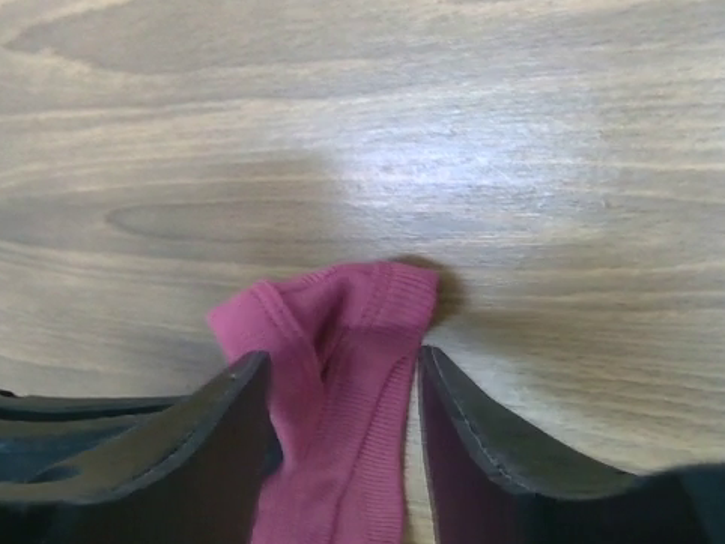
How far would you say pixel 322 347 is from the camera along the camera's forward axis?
0.181m

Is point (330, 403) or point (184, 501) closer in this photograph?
point (184, 501)

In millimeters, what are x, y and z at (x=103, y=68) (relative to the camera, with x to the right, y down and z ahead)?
(-100, -78, 229)

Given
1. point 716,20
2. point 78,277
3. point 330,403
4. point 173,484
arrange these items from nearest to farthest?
point 173,484 < point 716,20 < point 330,403 < point 78,277

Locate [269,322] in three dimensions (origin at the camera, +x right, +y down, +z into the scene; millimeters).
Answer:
(-26, 14, 165)

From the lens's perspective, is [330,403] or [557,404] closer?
[557,404]

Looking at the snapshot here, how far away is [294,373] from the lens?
0.171 metres

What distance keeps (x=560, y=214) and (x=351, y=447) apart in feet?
0.329

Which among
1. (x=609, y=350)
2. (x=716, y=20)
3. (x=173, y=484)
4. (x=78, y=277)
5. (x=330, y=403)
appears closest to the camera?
(x=173, y=484)

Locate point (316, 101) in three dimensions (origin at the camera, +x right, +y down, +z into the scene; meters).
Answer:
(-0.015, -0.054, 0.190)

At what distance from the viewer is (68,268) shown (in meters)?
0.257

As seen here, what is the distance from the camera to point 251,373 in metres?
0.127

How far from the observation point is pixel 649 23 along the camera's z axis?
14.5cm

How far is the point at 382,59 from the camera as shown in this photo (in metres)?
0.177

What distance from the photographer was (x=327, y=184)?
0.192 meters

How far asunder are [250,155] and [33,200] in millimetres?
121

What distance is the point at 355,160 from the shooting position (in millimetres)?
187

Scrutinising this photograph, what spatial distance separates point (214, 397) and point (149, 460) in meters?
0.029

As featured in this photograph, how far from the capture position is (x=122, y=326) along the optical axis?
248mm

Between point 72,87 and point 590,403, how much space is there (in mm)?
223

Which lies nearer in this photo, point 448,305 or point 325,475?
point 448,305

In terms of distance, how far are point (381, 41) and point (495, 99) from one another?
3.9 cm
